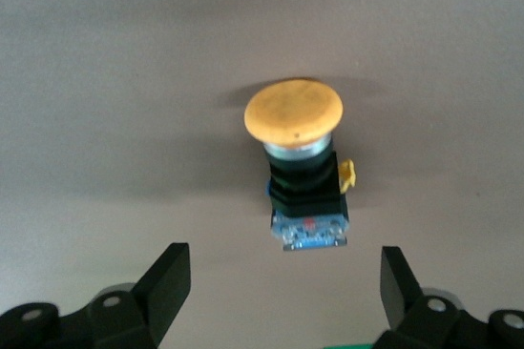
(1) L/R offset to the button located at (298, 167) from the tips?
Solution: 0.6 centimetres to the right
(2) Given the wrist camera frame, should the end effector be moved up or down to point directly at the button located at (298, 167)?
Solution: up
